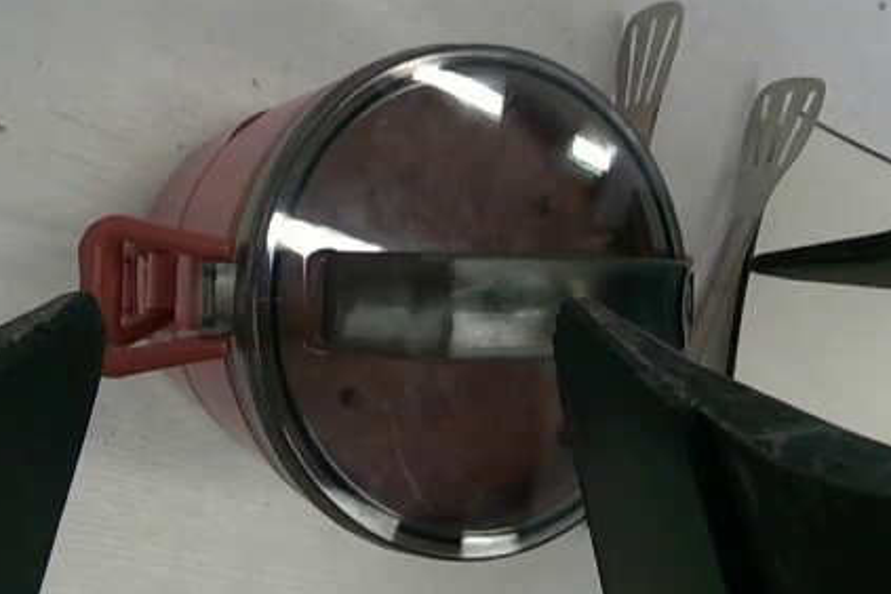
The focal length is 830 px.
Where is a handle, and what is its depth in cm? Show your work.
Position in the image: (144, 302)
Edge pixels: (155, 224), (155, 369)
Span in pixels = 369 − 224 = 145 px
Real span ≈ 3.5 cm
Depth = focal length × real span ÷ span in pixels = 830 × 3.5 ÷ 145 = 20.0 cm
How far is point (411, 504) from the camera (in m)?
0.216
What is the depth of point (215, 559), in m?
0.351
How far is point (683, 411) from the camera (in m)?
0.091
